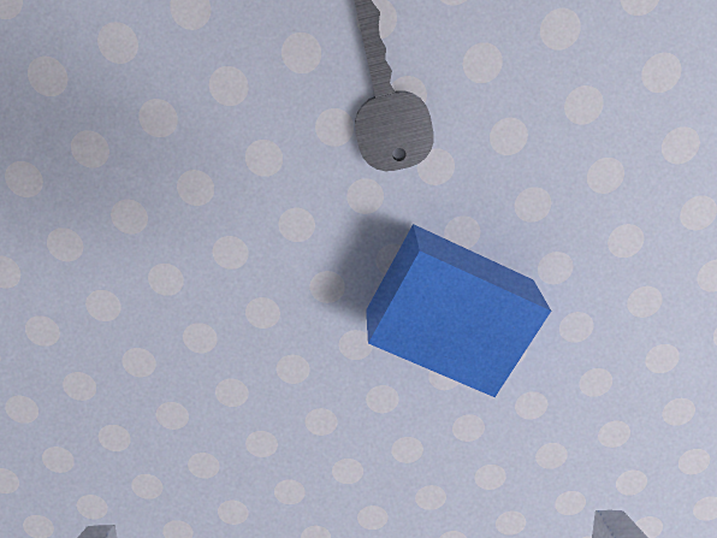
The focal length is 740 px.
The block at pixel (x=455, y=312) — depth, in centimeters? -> 21.8 centimeters
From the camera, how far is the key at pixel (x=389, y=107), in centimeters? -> 21.4 centimeters
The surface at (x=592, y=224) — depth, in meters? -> 0.232 meters
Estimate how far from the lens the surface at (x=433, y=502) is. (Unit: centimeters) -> 27.4 centimeters
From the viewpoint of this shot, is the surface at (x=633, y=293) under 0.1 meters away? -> No
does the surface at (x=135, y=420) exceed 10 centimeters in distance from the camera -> Yes
